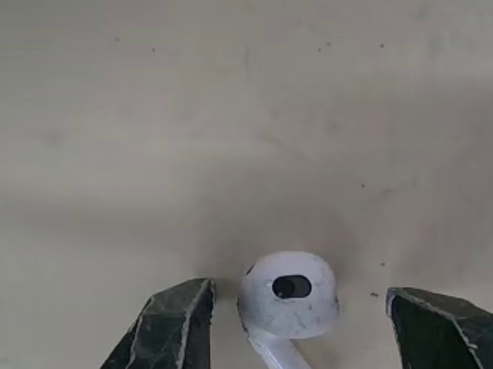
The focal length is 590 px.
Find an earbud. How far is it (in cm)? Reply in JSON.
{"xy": [286, 303], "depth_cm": 10.5}
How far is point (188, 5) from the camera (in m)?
0.091
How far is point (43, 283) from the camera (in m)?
0.097
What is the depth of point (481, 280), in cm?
10.6
